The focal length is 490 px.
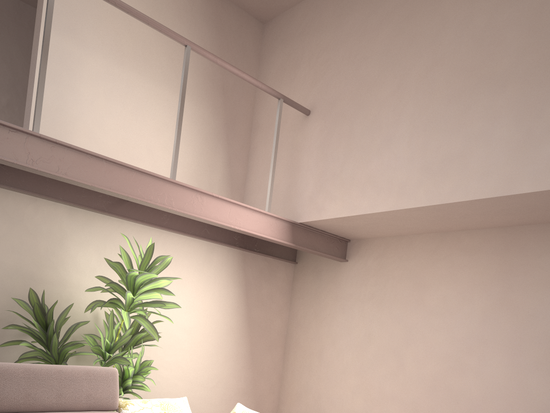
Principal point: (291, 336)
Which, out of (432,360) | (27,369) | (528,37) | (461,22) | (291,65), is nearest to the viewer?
(27,369)

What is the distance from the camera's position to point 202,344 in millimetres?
4448

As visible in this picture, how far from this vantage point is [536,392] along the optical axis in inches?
130

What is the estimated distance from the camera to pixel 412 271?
4.09 metres

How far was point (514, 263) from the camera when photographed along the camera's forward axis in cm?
348

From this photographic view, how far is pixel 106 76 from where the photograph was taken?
3774 millimetres

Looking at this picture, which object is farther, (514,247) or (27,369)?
(514,247)

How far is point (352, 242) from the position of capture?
460 cm

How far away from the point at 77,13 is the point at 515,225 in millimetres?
3559

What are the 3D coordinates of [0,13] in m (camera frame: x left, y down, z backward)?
(2.82, -3.13, -4.72)

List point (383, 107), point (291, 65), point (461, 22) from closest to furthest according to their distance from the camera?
point (461, 22), point (383, 107), point (291, 65)

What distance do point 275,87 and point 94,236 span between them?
2.22 meters

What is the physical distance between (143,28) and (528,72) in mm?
2961

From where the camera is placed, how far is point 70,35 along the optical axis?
357 cm

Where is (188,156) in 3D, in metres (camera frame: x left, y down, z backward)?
(0.91, -1.60, -4.31)

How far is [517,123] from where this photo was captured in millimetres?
2862

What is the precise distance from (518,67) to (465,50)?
422 millimetres

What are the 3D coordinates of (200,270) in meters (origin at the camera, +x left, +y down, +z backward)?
(0.82, -0.60, -4.37)

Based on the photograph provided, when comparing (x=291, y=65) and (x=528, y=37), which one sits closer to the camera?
(x=528, y=37)

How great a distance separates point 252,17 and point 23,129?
296cm

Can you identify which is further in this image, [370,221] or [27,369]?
[370,221]

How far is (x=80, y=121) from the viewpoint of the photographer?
367cm

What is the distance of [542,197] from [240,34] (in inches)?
130
